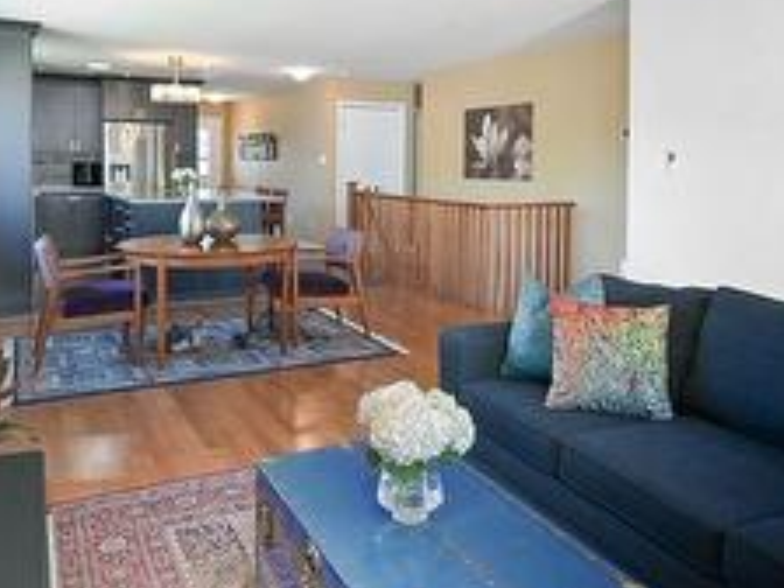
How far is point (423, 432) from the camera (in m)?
1.62
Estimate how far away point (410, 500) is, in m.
1.67
